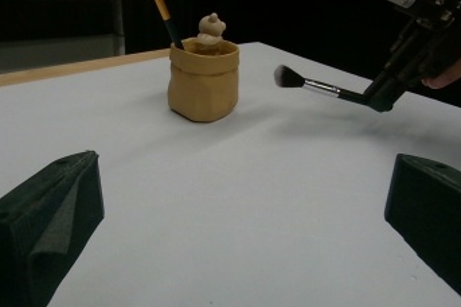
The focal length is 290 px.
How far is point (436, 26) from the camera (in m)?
0.28
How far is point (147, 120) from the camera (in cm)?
32.8
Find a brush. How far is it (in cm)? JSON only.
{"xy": [171, 27], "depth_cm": 28.6}
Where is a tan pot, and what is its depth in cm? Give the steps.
Position in the image: (204, 77)
Edge pixels: (171, 79), (237, 81)
Span in pixels = √((237 − 171)² + (81 − 79)²) = 66 px
Physical span ≈ 7.4 cm
Depth = focal length × physical span / span in pixels = 290 × 7.4 / 66 = 32.5 cm
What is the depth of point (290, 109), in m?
0.39
